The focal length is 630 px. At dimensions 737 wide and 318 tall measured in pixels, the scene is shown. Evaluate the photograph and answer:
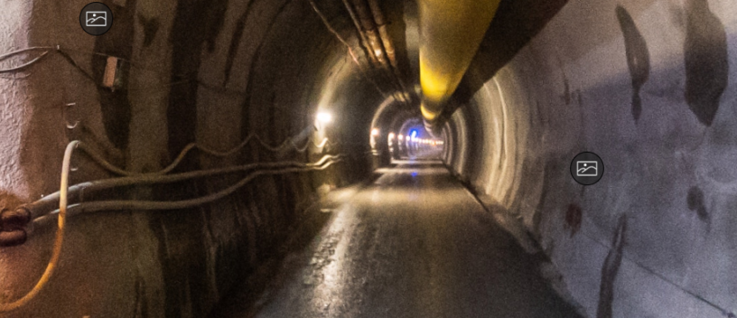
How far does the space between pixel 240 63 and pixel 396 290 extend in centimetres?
325

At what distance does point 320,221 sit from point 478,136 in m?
8.58

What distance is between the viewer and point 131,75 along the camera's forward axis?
4373 mm

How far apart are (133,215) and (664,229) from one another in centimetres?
374

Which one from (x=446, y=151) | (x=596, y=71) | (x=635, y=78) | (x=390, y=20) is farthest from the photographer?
(x=446, y=151)

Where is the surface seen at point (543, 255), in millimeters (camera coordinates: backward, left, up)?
(-8091, -2154, -1188)

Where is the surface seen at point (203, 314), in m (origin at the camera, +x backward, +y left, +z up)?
(-5.48, 1.46, -1.36)

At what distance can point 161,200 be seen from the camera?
4.96 m

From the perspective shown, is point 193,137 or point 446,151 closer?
point 193,137

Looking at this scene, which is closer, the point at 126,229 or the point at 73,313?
the point at 73,313

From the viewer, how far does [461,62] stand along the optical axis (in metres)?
8.99

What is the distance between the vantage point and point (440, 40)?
734cm

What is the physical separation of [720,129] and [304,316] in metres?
3.51

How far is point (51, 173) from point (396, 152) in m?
42.6

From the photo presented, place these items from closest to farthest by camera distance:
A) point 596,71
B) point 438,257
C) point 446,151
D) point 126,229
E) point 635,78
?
point 126,229, point 635,78, point 596,71, point 438,257, point 446,151

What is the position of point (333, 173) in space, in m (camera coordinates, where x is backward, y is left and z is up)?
(-16.77, 0.97, -0.36)

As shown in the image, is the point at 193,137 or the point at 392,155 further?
the point at 392,155

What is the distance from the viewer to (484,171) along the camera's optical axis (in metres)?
16.7

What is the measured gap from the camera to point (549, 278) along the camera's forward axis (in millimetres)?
7031

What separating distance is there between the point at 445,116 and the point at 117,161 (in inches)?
906

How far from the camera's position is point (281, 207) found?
32.9ft

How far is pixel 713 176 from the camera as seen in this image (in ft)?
12.6

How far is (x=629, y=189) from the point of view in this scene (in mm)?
5322
